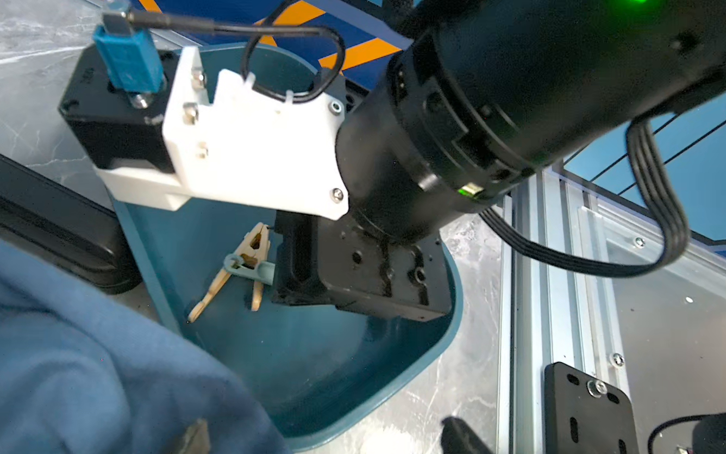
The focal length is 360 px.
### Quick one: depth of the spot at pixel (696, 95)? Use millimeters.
96 mm

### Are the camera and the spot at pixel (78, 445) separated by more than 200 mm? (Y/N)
N

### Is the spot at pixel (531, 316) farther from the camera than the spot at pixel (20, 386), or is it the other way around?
the spot at pixel (531, 316)

